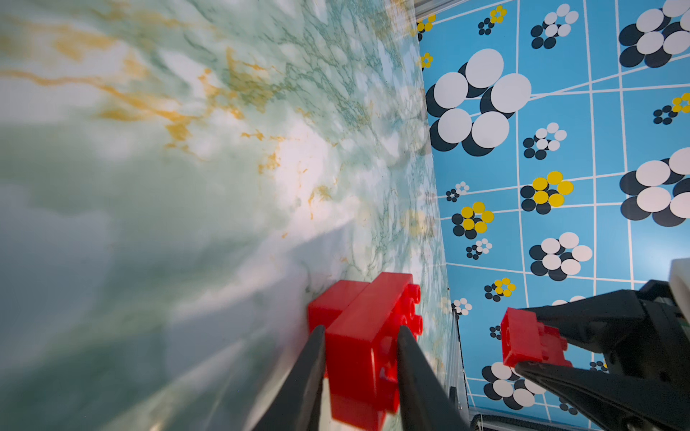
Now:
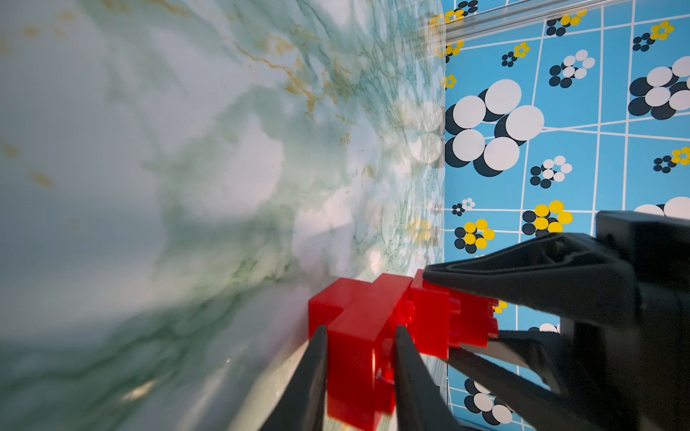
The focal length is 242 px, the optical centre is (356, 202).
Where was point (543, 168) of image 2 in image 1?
[536, 139]
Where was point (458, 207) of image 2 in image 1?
[452, 193]
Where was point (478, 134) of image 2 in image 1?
[463, 113]
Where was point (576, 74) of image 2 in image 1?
[560, 32]
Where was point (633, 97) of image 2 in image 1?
[623, 47]
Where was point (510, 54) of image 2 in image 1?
[486, 21]
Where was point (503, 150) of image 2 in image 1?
[492, 126]
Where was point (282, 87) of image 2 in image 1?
[88, 114]
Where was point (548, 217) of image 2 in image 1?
[547, 189]
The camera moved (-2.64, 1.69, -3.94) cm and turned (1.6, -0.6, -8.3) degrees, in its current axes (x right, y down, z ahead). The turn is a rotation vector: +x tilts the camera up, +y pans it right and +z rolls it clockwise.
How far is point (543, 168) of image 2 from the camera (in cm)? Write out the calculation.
Match in image 1: (536, 139)
Lens distortion: small
With the camera's turn undone = (536, 139) rotated by (-1.6, 0.6, 8.3) degrees = (546, 172)
Parallax in y = 172 - 168 = 4 px, too small to triangulate
Estimated depth ≈ 55.2 cm
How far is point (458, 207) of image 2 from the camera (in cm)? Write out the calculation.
Match in image 1: (452, 193)
Lens distortion: small
With the camera's turn undone = (452, 193) rotated by (-1.6, 0.6, 8.3) degrees = (455, 214)
Parallax in y = 214 - 207 = 7 px, too small to triangulate
Estimated depth ≈ 63.3 cm
